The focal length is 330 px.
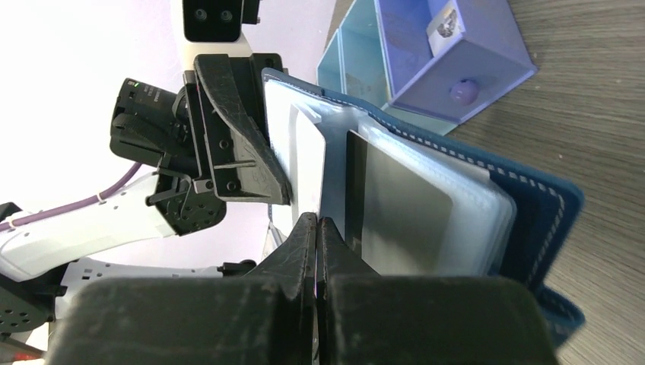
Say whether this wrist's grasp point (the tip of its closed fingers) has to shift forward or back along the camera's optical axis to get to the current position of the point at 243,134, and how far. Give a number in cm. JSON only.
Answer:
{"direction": "forward", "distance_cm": 4.9}

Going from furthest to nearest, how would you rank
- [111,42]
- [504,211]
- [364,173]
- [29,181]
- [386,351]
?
1. [29,181]
2. [111,42]
3. [364,173]
4. [504,211]
5. [386,351]

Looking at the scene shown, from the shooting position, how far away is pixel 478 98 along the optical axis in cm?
25.8

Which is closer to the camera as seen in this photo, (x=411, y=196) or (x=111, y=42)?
(x=411, y=196)

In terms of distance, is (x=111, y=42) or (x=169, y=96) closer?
(x=169, y=96)

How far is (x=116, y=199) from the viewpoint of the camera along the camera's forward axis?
0.341m

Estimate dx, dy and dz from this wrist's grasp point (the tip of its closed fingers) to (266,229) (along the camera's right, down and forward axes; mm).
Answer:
(-147, 102, 707)

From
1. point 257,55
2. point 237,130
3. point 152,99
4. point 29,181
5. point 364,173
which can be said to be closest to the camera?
point 364,173

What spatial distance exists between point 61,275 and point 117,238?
0.376ft

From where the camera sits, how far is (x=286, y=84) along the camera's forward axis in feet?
0.520

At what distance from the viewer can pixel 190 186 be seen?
0.324m

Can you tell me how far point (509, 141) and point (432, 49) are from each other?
0.119 m

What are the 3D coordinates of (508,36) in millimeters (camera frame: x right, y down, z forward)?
(132, -106, 234)

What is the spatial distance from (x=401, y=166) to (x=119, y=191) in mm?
345

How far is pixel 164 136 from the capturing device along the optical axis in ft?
0.973

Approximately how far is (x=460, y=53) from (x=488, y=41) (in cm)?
2.1

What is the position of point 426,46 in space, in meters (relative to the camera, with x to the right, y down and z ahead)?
(0.097, -0.130, 0.311)

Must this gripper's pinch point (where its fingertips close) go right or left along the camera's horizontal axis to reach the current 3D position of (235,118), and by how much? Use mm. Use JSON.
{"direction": "left", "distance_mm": 53}

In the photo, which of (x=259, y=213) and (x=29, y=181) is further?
(x=259, y=213)

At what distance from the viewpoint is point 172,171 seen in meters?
0.318

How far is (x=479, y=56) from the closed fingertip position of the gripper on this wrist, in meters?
0.162

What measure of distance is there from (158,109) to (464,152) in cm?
27.2

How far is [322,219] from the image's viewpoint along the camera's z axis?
0.134 m

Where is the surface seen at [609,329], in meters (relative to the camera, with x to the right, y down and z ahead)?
(0.154, 0.079, 0.176)

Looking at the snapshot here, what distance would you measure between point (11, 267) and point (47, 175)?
15.22 inches

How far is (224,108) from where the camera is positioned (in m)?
0.210

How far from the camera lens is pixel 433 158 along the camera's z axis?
9.7cm
